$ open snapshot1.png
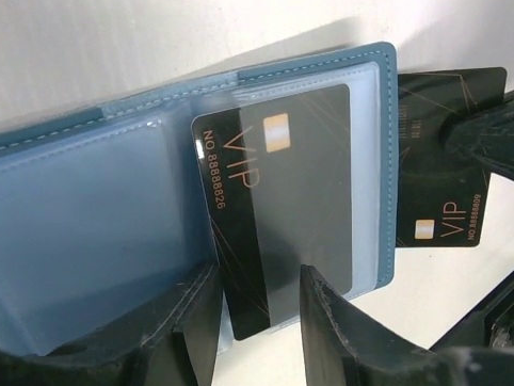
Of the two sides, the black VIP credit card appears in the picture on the right.
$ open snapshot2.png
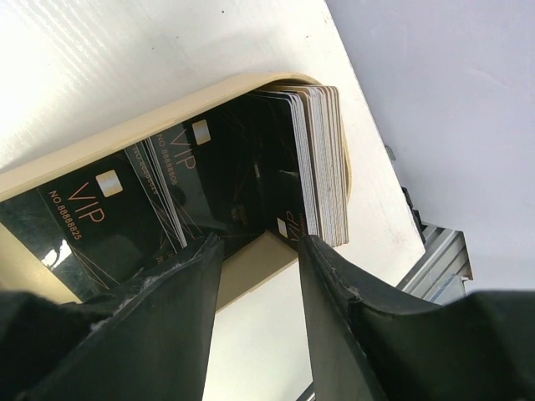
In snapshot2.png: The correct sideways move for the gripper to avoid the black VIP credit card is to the right.
